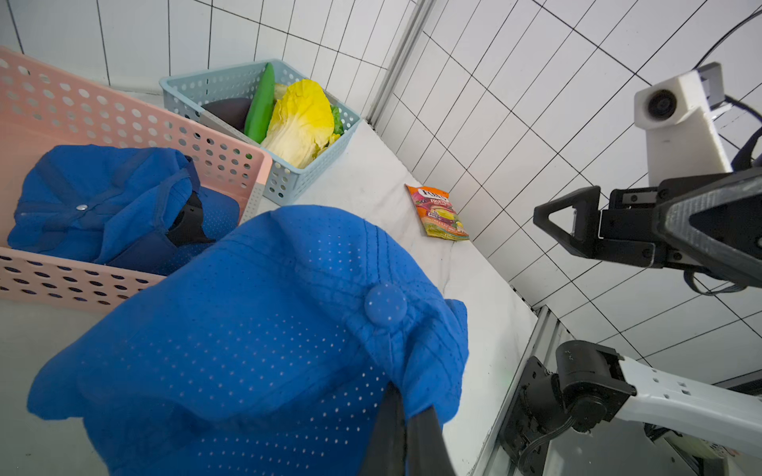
Does the top button measure less than 0.03 m from side to side?
[A] No
[B] Yes
=> B
From where this photo was taken, how far away is the top button?
[A] 0.348 m
[B] 0.093 m
[C] 0.048 m
[D] 0.180 m
=> B
